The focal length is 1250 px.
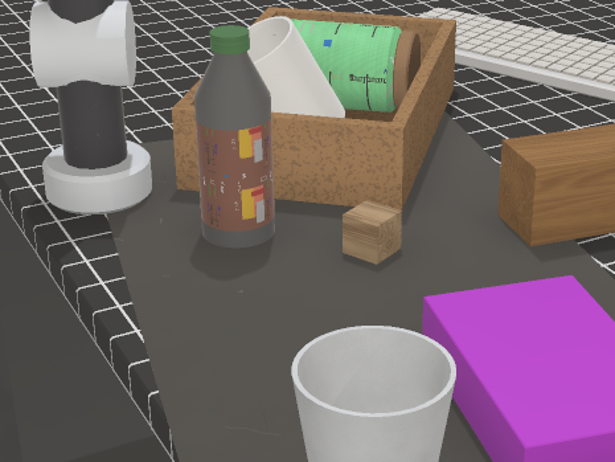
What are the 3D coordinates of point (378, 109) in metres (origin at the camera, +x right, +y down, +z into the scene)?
(0.070, -0.120, 1.229)

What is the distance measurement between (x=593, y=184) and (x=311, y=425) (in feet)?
1.398

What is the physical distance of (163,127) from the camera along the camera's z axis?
48.40 inches

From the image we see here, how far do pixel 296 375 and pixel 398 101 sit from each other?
0.594 m

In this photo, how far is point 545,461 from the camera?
702mm

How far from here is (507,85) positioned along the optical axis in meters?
1.323

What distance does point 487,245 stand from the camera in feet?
3.277

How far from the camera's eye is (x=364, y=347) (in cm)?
70.8

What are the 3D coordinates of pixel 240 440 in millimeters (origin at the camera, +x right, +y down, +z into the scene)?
(-42, 129, 775)

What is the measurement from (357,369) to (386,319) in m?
0.191

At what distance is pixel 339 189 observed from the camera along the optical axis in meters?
1.063

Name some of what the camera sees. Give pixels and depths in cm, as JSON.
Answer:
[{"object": "bottle", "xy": [234, 144], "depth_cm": 96.1}, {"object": "block", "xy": [581, 183], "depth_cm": 98.4}]

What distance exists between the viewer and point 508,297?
842mm

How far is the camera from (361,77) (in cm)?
120.4
